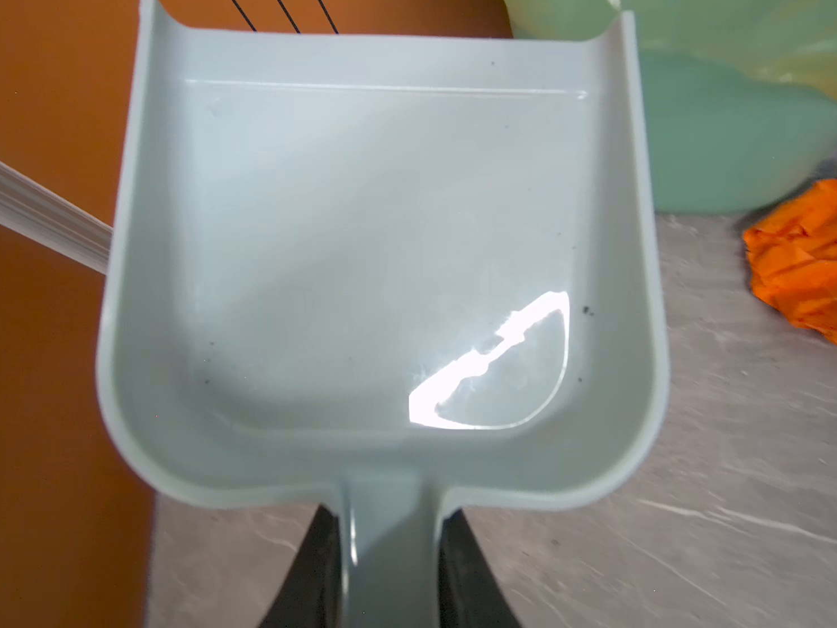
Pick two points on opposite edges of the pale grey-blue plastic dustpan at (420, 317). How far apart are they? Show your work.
Actual size ≈ 12.4 cm
Endpoints: (104, 303), (664, 328)
Size in the image = √((664 - 104)² + (328 - 303)²) = 561 px
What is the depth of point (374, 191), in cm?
11.2
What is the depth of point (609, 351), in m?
0.094
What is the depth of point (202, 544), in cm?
36.7
